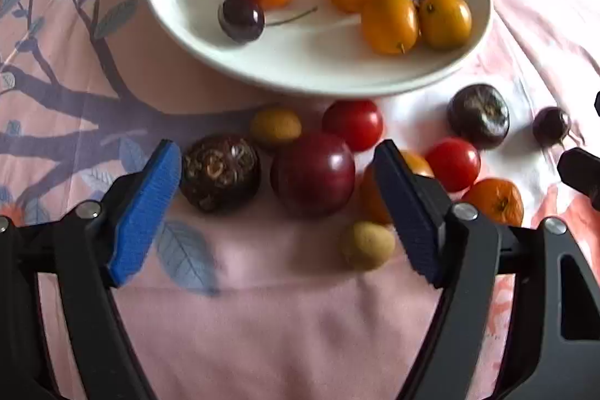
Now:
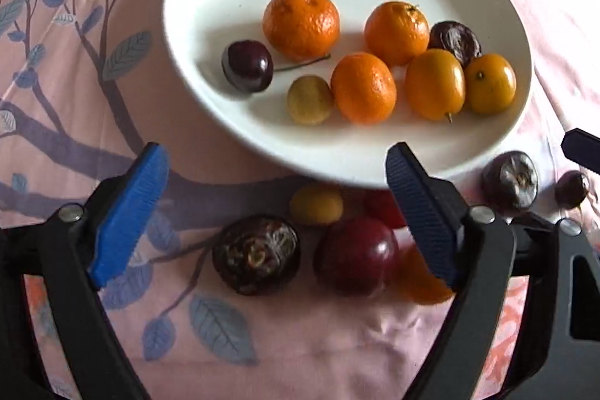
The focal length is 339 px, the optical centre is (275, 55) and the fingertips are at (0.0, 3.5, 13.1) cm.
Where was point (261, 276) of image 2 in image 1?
[219, 187]
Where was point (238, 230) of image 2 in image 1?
[200, 145]
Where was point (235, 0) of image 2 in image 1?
out of view
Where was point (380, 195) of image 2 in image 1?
[336, 113]
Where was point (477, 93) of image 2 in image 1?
[431, 27]
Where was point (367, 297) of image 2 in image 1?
[329, 221]
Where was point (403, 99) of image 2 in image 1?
[361, 39]
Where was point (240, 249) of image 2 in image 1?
[200, 161]
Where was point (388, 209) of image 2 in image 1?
[344, 126]
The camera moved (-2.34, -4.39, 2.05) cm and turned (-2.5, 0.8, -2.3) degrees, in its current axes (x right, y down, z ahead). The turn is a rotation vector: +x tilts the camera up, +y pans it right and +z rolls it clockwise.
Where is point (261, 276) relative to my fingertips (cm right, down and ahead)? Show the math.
Match in image 1: (219, 187)
Lens distortion: too large to triangulate
Estimated depth ≈ 12.6 cm
Right of the camera ≈ -0.6 cm
Down from the camera ≈ 9.7 cm
Offset = (right, down, depth) − fingertips = (-0.6, 9.7, 12.6) − (0.0, 3.5, 13.1) = (-0.6, 6.2, -0.5) cm
Is that point where the fingertips would close? no
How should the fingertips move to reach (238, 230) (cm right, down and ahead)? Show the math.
Match in image 1: (200, 145)
Lens distortion: too large to triangulate
Estimated depth ≈ 13.7 cm
Right of the camera ≈ -1.6 cm
Down from the camera ≈ 7.9 cm
Offset = (right, down, depth) − fingertips = (-1.6, 7.9, 13.7) − (0.0, 3.5, 13.1) = (-1.6, 4.4, 0.6) cm
Is that point where the fingertips would close? no
